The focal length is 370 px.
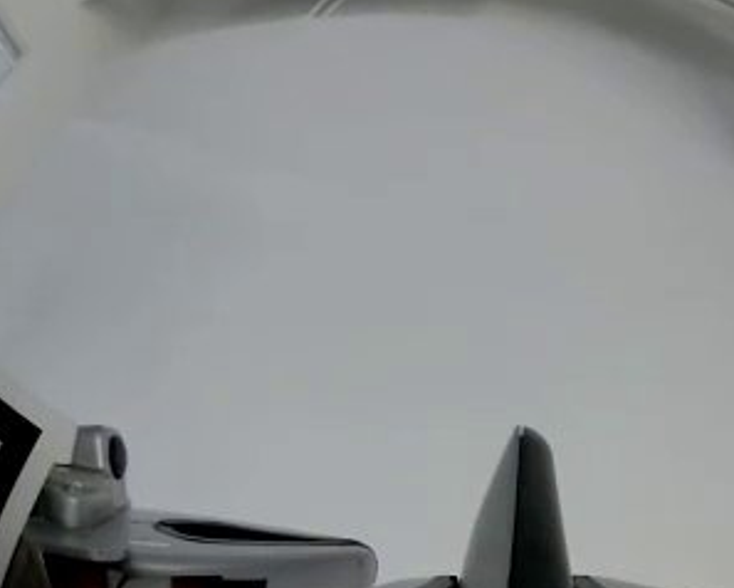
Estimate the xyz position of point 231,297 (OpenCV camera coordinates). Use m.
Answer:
(-0.272, 0.001, 0.798)

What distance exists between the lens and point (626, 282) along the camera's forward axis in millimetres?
646

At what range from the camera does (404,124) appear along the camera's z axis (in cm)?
95.9

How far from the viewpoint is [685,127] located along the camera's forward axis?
867mm

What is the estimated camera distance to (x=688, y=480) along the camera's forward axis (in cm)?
43.0

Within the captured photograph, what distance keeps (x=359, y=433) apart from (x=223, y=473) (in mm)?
254

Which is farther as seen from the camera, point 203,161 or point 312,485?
point 203,161

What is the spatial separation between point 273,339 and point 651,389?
2.352 feet

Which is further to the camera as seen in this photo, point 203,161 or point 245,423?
point 203,161

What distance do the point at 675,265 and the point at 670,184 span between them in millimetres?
270

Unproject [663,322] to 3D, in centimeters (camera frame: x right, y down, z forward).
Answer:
(57.5, 2.6, 58.8)

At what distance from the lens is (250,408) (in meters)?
0.675

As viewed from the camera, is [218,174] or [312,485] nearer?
[312,485]

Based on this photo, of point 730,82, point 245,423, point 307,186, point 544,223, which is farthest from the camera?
point 730,82

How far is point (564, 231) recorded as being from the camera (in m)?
0.729

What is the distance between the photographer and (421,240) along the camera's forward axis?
773 mm

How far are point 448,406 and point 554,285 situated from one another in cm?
32.0

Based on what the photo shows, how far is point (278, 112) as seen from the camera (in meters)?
1.074

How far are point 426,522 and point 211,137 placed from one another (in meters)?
1.093

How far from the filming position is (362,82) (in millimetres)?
1084

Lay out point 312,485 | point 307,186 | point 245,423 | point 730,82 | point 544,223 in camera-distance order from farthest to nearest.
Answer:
point 730,82 → point 307,186 → point 544,223 → point 245,423 → point 312,485

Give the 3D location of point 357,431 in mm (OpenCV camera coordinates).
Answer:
(-25, 225, 614)

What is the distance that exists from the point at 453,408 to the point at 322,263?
39.0 centimetres
